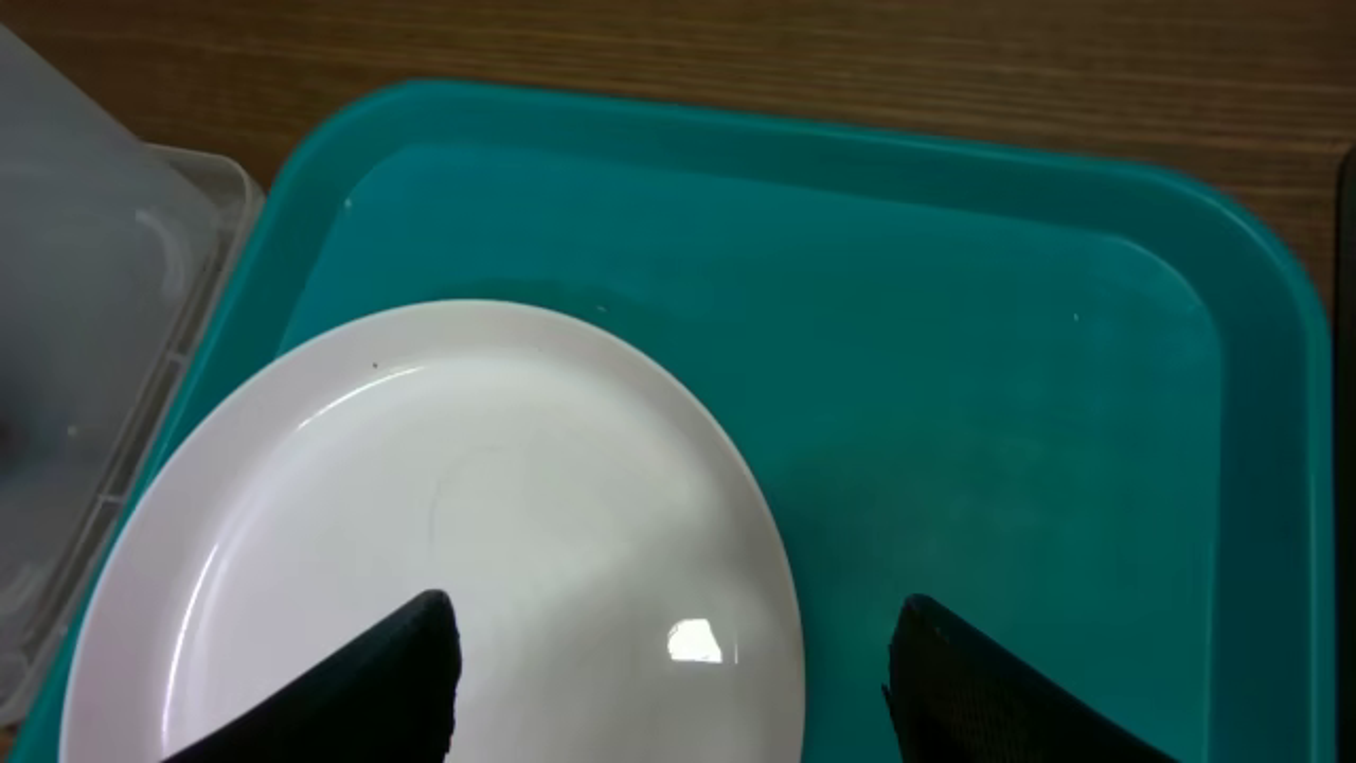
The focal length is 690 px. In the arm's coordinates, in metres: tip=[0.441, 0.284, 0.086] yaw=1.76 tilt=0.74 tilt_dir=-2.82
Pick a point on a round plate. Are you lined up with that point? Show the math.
Round plate: at (462, 452)
Spot straight below the gripper: (712, 616)
Offset right in the picture ≈ -0.071 m
Offset up in the picture ≈ 0.044 m
Picture right, in the arm's axes = (cos(yaw), sin(yaw)) = (cos(1.76), sin(1.76)) = (-0.188, 0.982)
Picture up, in the arm's axes = (-sin(yaw), cos(yaw)) = (-0.982, -0.188)
Move = offset right × picture right + offset up × picture up = -0.071 × (-0.188, 0.982) + 0.044 × (-0.982, -0.188) = (-0.030, -0.078) m
New position = tip + move = (0.441, 0.284) + (-0.030, -0.078) = (0.411, 0.206) m
Distance to move = √((-0.030)² + (-0.078)²) = 0.084 m
Lined up (within 0.02 m)? 0.084 ≥ 0.02, so no
